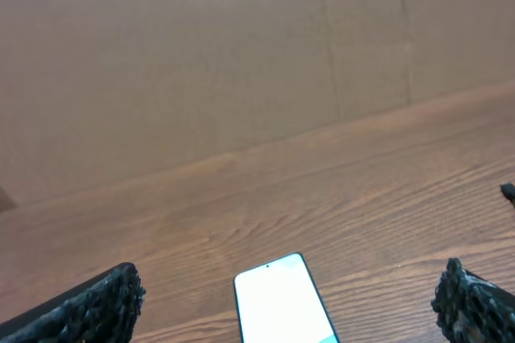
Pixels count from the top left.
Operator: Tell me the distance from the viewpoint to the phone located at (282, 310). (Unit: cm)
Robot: 27.9 cm
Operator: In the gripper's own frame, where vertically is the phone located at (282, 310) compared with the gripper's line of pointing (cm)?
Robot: 16.3 cm down
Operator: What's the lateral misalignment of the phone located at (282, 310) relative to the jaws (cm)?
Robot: 1.1 cm left
